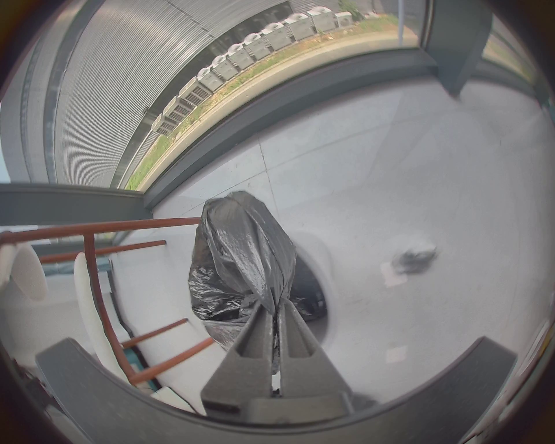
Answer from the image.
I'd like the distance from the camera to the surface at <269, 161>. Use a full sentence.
The depth of the surface at <269, 161> is 42.9 cm.
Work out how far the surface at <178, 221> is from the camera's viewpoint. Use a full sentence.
Seen from the camera, the surface at <178, 221> lies at a depth of 43.7 cm.
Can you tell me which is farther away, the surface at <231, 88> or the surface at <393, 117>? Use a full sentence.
Of the surface at <231, 88> and the surface at <393, 117>, the one farther from the camera is the surface at <231, 88>.
